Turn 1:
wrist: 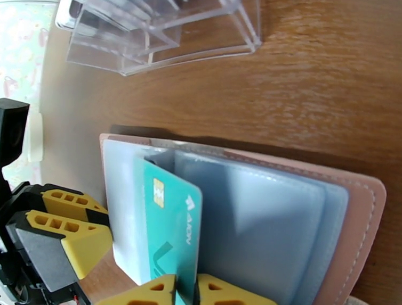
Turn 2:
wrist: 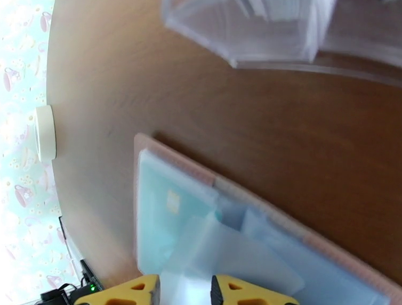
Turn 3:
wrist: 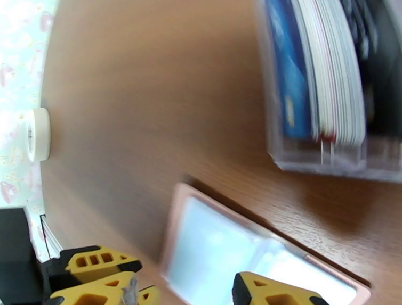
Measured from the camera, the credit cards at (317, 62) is 0.059 metres away.
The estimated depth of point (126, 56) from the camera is 0.202 metres.
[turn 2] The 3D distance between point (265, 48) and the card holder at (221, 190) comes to 0.059 metres.
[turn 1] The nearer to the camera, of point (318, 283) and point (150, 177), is point (318, 283).
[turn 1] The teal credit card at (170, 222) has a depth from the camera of 0.084 metres.
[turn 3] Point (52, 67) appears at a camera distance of 0.361 metres.
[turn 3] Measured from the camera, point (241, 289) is 0.076 metres away.
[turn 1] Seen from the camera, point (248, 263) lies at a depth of 0.074 metres.
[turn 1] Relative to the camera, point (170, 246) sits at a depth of 0.086 metres.
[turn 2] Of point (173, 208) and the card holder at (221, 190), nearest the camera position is the card holder at (221, 190).
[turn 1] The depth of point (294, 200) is 0.064 metres.
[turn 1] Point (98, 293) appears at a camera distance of 0.242 metres.
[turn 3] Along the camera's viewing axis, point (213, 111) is 0.150 metres out.
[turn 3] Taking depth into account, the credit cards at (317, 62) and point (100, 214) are 0.287 metres apart.
